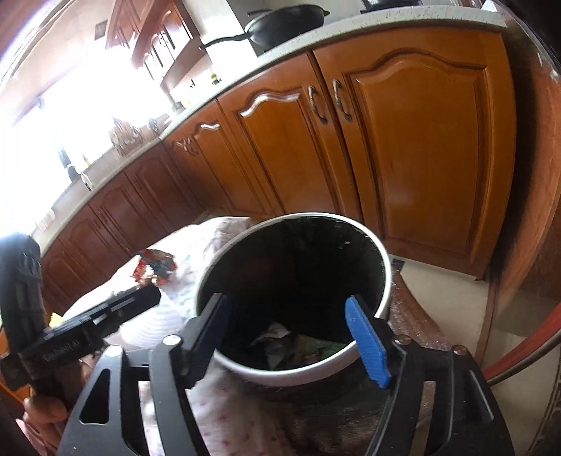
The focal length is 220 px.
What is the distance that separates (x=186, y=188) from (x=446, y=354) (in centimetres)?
172.4

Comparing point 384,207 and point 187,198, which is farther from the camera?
point 187,198

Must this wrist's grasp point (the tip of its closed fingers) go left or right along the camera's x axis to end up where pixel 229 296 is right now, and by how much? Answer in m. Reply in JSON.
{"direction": "left", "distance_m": 0.069}

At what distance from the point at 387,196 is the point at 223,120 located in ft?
2.176

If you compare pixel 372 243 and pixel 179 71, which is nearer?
pixel 372 243

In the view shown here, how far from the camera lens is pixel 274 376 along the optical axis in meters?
0.127

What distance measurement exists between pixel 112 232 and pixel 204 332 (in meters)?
1.605

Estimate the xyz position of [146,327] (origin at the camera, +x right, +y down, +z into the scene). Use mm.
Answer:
(-215, 135, 264)

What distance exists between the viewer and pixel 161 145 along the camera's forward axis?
4.159 ft

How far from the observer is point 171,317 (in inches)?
10.18

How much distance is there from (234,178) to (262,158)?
288 millimetres

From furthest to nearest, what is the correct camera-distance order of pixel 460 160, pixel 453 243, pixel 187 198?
pixel 187 198, pixel 453 243, pixel 460 160

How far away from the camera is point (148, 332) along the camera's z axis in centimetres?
25.4

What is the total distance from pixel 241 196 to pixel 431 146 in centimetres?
92.4

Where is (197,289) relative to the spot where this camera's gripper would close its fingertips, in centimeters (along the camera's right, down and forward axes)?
(-9.6, 1.7, 8.7)

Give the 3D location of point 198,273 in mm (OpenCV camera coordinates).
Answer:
(-130, 50, 307)

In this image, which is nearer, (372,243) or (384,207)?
(372,243)

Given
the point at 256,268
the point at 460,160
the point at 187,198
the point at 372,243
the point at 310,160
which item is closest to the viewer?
the point at 372,243

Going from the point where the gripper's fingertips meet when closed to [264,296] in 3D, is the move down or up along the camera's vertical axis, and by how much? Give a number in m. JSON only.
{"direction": "down", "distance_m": 0.041}

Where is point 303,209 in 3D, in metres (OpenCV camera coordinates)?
(0.074, -0.123, 0.856)

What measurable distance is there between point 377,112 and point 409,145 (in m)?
0.105

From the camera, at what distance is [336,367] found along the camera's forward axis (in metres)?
0.131

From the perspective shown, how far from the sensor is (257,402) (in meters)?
0.176

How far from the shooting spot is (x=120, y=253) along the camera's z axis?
48.35 inches

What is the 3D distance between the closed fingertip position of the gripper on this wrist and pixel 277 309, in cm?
18.7

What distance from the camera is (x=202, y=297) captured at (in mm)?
212

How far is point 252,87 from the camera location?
53.8cm
